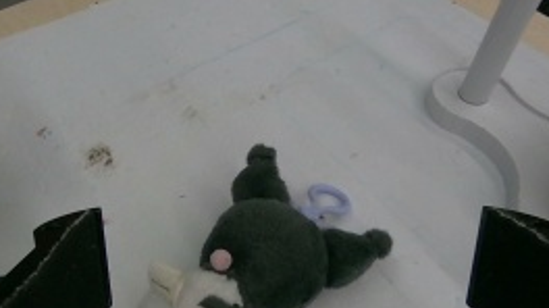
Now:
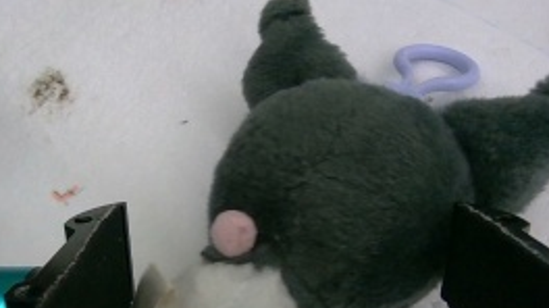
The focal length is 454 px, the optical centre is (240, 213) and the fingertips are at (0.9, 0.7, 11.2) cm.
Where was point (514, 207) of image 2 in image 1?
[342, 282]
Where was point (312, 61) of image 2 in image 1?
[271, 186]
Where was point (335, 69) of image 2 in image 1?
[281, 194]
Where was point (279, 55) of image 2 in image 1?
[255, 177]
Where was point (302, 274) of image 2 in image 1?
[247, 286]
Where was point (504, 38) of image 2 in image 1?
[366, 192]
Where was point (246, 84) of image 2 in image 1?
[233, 187]
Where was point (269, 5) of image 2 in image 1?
[255, 147]
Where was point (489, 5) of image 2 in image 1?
[364, 172]
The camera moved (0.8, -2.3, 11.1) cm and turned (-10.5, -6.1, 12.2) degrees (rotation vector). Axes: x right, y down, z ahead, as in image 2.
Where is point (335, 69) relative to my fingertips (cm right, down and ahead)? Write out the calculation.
Same point in image 1: (281, 194)
Lens distortion: small
With the camera's turn undone = (281, 194) rotated by (10.5, 6.1, -12.2) degrees = (318, 95)
Shift in y = 95 - 69 = 26 px
Pixels from centre = 95 - 213 = -118 px
Depth = (focal length × move down - pixels from centre × move ahead) / shift = (454 × (-2.3) - (-118) × 11.1) / 26 = (-1044.2 - (-1309.8)) / 26 = 265.6 / 26 = 10.2 cm
Right of the camera = (x - centre x) × depth / focal length = (335 - 240) × 10.2 / 454 = 2.1 cm
Down from the camera = (y - centre y) × depth / focal length = (69 - 213) × 10.2 / 454 = -3.2 cm
From the fingertips = (right, down, depth) - fingertips = (2.1, -3.2, 10.2) - (0.9, 0.7, 11.2) = (1.2, -3.9, -1.0) cm
Between the fingers? no
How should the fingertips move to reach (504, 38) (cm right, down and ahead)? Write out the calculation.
Same point in image 1: (366, 192)
Lens distortion: small
With the camera's turn undone = (366, 192) rotated by (10.5, 6.1, -12.2) degrees = (407, 71)
Shift in x = 407 - 504 = -97 px
Pixels from centre = 407 - 240 = 167 px
Depth = (focal length × move right - pixels from centre × move ahead) / shift = (454 × 0.8 - 167 × 11.1) / (-97) = (363.2 - 1853.7) / (-97) = -1490.5 / (-97) = 15.4 cm
Right of the camera = (x - centre x) × depth / focal length = (504 - 240) × 15.4 / 454 = 9.0 cm
Down from the camera = (y - centre y) × depth / focal length = (38 - 213) × 15.4 / 454 = -5.9 cm
From the fingertips = (right, down, depth) - fingertips = (9.0, -5.9, 15.4) - (0.9, 0.7, 11.2) = (8.1, -6.6, 4.2) cm
Between the fingers? no
